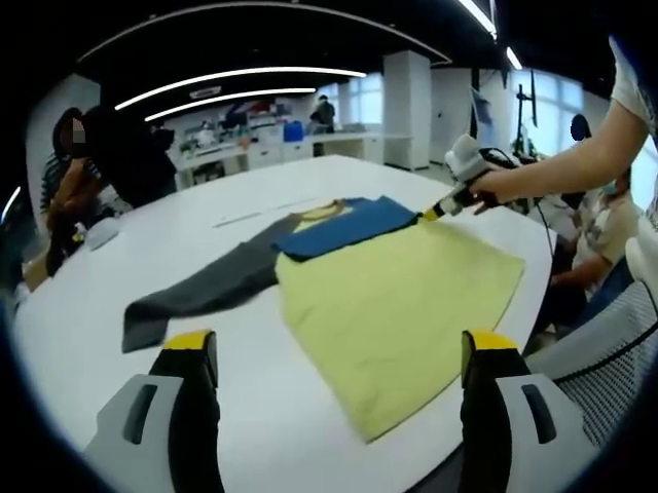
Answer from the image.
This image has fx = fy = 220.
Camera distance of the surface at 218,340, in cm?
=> 21.7 cm
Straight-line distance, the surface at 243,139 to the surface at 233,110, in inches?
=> 123.4 in
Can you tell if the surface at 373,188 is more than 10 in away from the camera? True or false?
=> true
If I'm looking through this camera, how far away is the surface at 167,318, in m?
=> 0.228 m
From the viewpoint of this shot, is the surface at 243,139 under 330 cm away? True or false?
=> true
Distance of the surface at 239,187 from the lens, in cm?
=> 75.0 cm
